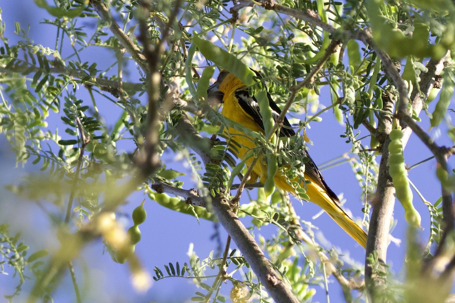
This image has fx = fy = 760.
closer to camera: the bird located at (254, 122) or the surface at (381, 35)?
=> The surface at (381, 35)
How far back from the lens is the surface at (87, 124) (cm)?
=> 47.2 centimetres
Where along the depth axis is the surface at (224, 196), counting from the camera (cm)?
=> 49.5 centimetres
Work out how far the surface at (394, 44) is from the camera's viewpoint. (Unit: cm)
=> 34.2 centimetres
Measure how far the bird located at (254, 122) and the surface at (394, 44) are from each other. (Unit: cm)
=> 33.0 centimetres
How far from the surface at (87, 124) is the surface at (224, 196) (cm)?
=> 9.9 centimetres
